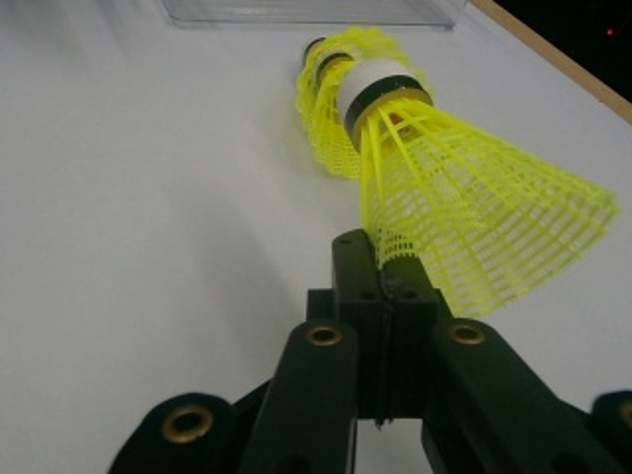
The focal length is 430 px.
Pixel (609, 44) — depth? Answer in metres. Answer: 1.626 m.
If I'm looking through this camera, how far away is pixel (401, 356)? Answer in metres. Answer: 0.077 m.
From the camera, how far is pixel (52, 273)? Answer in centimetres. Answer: 16.4 cm.
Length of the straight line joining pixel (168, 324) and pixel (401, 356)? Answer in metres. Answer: 0.110 m.
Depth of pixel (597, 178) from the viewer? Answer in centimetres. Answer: 28.6 cm.
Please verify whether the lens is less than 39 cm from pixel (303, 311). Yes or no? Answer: Yes.
